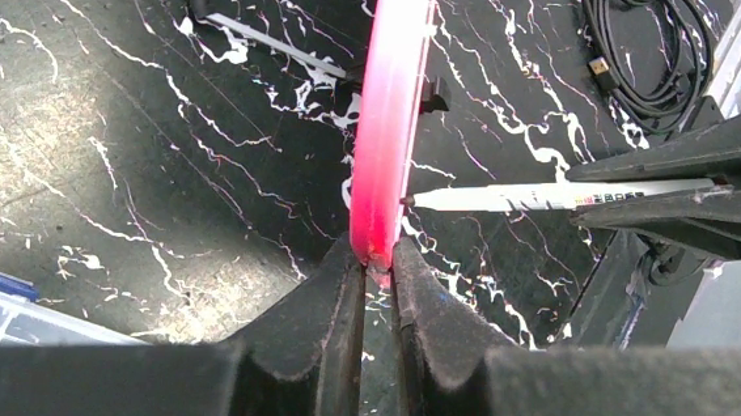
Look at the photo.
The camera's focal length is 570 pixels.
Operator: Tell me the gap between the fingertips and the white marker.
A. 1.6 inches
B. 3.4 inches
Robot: B
